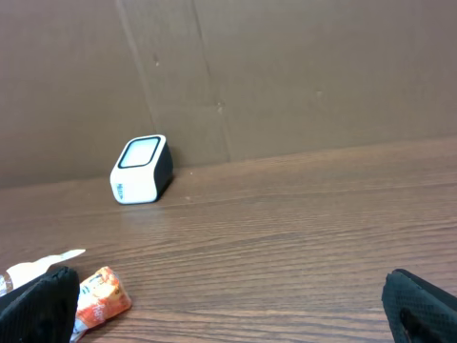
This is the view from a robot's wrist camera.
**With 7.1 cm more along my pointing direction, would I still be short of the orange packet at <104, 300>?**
yes

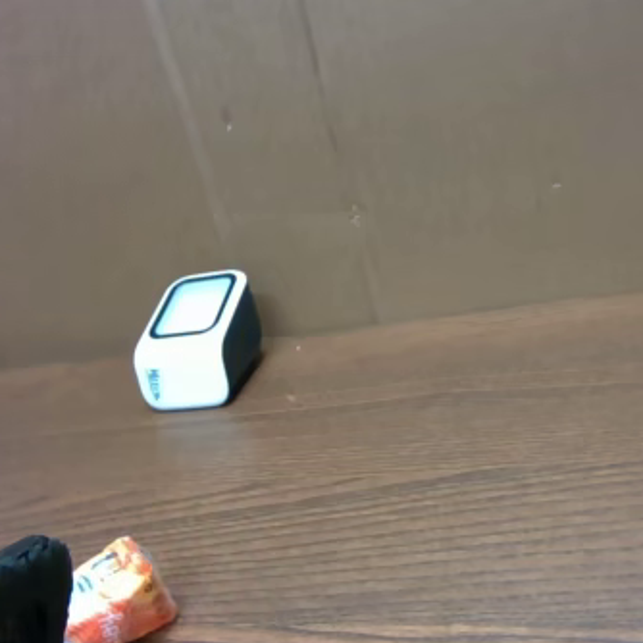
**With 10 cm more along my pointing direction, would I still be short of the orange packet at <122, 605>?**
yes

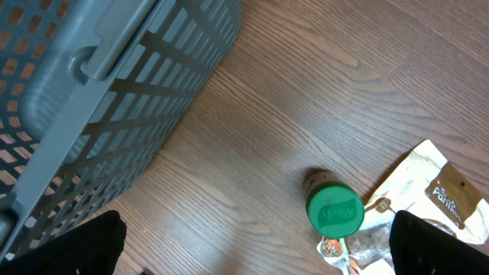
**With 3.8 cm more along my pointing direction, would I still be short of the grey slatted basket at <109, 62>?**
yes

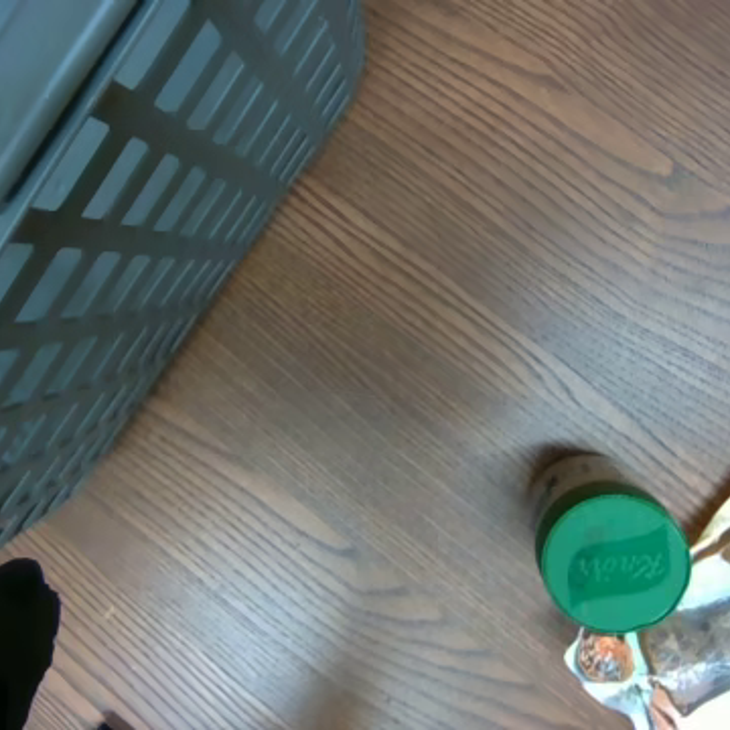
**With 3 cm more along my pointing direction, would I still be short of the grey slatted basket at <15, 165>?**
yes

